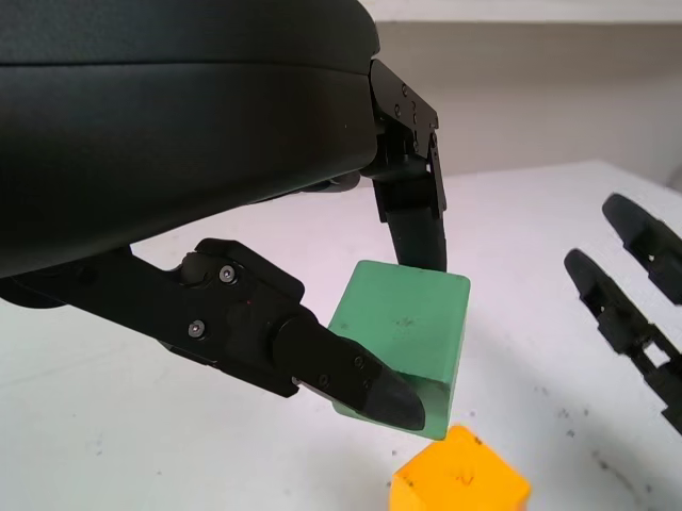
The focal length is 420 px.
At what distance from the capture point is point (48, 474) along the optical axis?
0.905 ft

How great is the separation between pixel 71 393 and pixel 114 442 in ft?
0.215

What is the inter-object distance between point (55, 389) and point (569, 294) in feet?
1.556

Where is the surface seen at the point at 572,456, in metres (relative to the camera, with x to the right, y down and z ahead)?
(0.164, 0.144, 0.292)

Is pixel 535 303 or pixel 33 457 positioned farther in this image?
pixel 535 303

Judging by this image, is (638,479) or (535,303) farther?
(535,303)

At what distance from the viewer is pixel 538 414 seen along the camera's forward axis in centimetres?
31.9

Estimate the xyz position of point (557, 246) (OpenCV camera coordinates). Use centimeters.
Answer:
(25.6, -0.6, 48.9)

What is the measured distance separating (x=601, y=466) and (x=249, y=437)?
245 millimetres

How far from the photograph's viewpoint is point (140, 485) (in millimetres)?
269

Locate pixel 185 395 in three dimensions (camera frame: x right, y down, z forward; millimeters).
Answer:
(-120, 112, 323)

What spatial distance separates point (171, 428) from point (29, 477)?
89 mm

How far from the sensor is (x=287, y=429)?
29.6 centimetres

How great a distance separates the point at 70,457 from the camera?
0.285 m

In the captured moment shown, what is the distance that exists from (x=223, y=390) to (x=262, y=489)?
0.276ft

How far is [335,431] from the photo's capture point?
295mm

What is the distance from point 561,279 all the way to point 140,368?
418mm

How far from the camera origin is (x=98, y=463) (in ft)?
0.921

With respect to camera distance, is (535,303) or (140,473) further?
(535,303)

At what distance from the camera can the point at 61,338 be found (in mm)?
374

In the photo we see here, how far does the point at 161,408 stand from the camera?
31.4 cm
